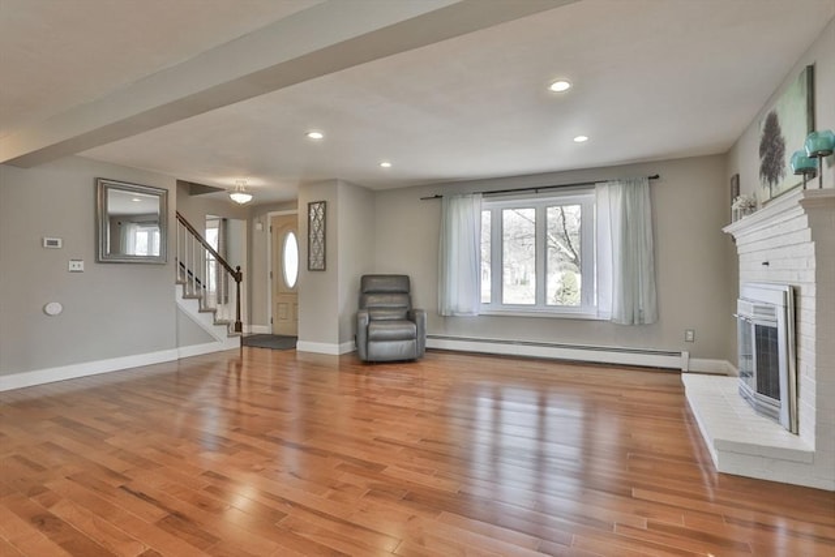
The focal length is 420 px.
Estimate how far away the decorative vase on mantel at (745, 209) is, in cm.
335.6
